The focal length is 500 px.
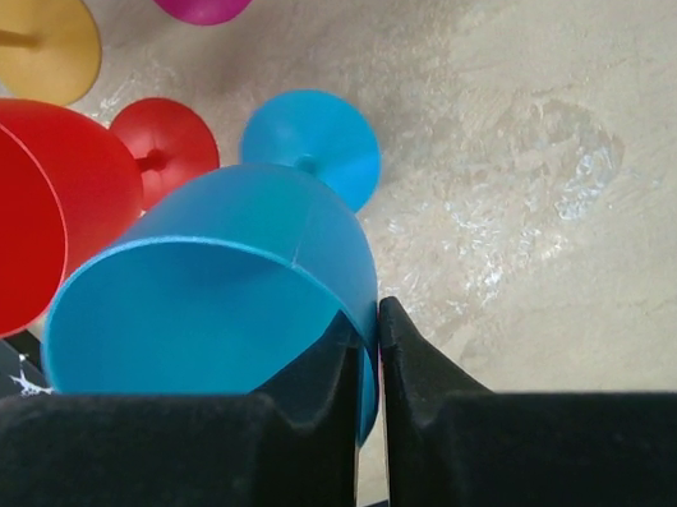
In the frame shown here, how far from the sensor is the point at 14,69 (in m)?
0.321

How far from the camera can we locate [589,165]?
0.297 meters

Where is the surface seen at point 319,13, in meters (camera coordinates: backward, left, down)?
(-0.290, 0.011, -0.139)

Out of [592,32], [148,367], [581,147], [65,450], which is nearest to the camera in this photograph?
[65,450]

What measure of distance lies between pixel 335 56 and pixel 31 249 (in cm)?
18.9

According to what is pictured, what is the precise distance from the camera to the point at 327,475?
0.220 feet

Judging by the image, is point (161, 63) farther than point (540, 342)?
No

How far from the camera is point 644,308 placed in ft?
1.052

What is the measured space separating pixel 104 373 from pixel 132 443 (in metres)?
0.112

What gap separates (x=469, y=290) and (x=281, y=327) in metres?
0.194

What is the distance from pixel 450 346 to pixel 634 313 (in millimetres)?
126

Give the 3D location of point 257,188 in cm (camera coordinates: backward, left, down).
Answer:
(-13.3, 2.1, -1.7)

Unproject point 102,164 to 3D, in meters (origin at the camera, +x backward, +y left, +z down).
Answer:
(-0.196, 0.089, -0.034)

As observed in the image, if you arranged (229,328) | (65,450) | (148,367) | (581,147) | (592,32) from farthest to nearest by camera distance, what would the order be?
(581,147)
(592,32)
(229,328)
(148,367)
(65,450)

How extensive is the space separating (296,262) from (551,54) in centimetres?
24.9

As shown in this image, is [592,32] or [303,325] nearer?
[303,325]

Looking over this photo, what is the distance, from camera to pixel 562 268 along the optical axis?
31.9cm

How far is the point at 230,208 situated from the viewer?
11.8 cm

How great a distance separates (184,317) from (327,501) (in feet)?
0.339

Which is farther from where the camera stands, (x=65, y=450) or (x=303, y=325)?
(x=303, y=325)

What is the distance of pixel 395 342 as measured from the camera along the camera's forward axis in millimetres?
105

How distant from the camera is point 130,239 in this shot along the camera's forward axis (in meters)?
0.111

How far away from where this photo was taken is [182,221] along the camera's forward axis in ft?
0.369
